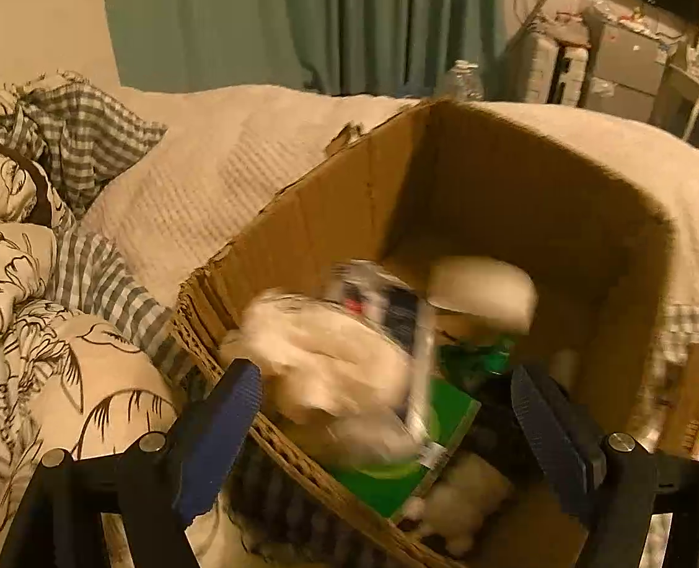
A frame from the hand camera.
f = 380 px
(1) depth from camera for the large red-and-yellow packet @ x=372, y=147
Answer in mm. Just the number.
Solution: Not visible.
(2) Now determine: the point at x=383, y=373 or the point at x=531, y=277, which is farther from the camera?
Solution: point at x=531, y=277
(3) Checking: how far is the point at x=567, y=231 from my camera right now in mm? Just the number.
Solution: 271
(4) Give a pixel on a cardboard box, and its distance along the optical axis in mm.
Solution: x=338, y=210, 267 millimeters
